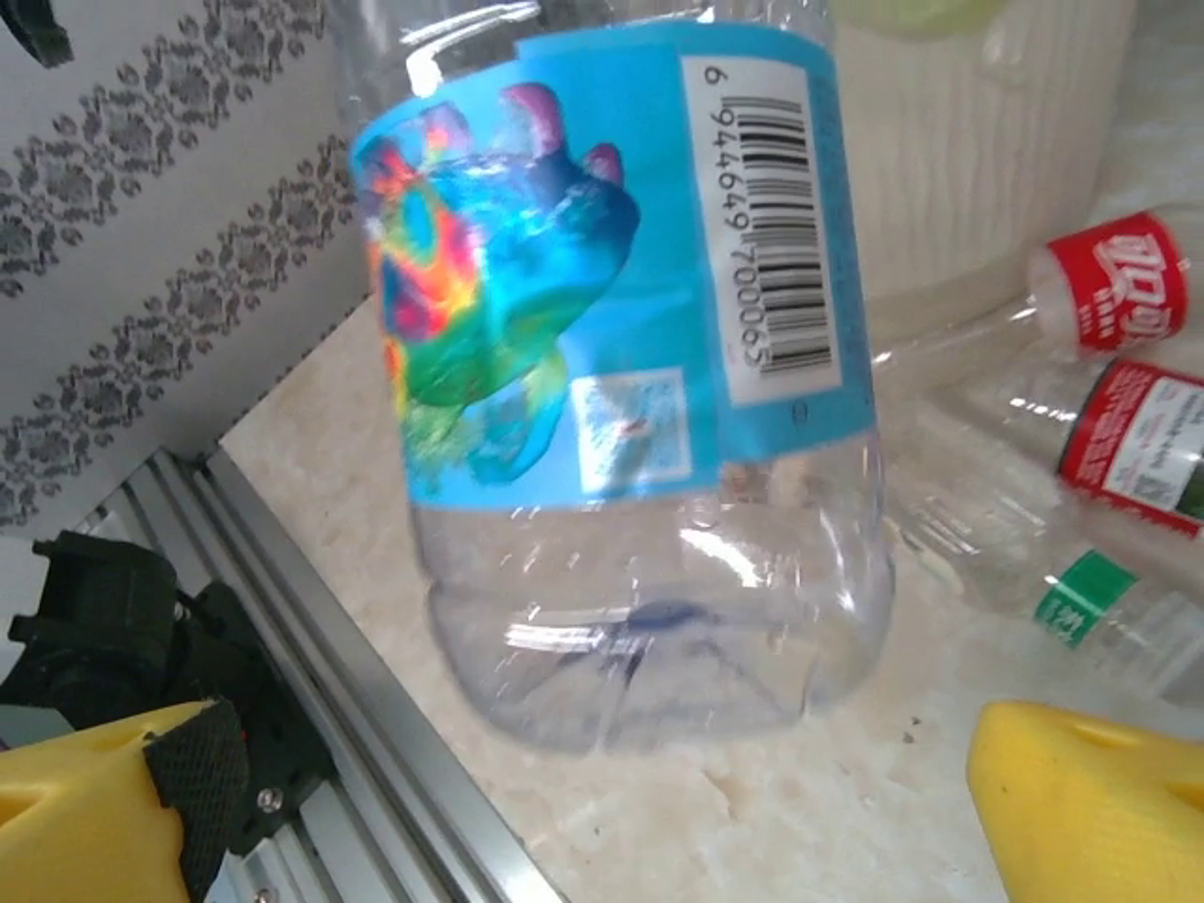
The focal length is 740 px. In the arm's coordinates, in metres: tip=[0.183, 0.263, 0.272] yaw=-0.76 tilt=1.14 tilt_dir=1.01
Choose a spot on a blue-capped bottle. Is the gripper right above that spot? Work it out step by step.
Blue-capped bottle: at (604, 187)
Going straight down, the gripper lands at: (607, 738)
Offset right in the picture ≈ 0.020 m
Offset up in the picture ≈ 0.041 m
Picture right, in the arm's axes = (cos(yaw), sin(yaw)) = (cos(-0.76), sin(-0.76)) = (0.725, -0.689)
Picture up, in the arm's axes = (-sin(yaw), cos(yaw)) = (0.689, 0.725)
Move = offset right × picture right + offset up × picture up = 0.020 × (0.725, -0.689) + 0.041 × (0.689, 0.725) = (0.043, 0.016) m
New position = tip + move = (0.183, 0.263) + (0.043, 0.016) = (0.226, 0.279) m
Length of the move = √(0.043² + 0.016²) = 0.046 m
Lined up (within 0.02 m)? 0.046 ≥ 0.02, so no
